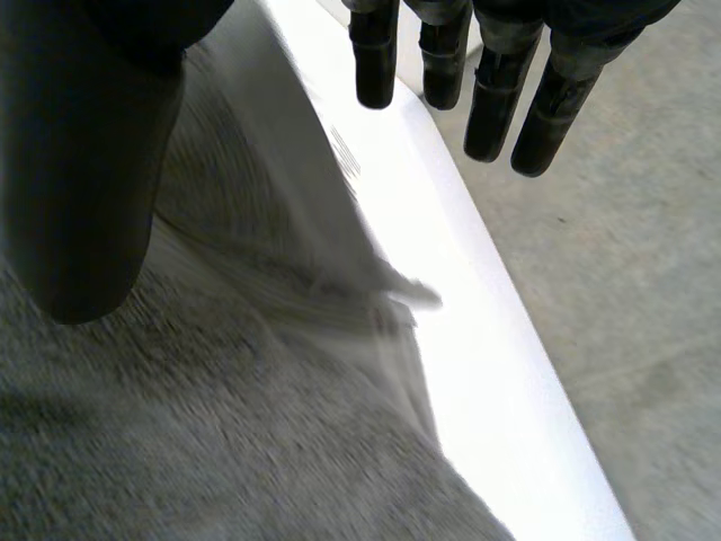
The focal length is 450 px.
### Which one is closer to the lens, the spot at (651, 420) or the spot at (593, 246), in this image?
The spot at (651, 420)

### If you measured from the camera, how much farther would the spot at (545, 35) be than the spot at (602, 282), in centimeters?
13.6 centimetres

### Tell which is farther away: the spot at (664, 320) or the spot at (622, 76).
The spot at (622, 76)

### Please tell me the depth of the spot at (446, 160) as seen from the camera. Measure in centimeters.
71.4 centimetres

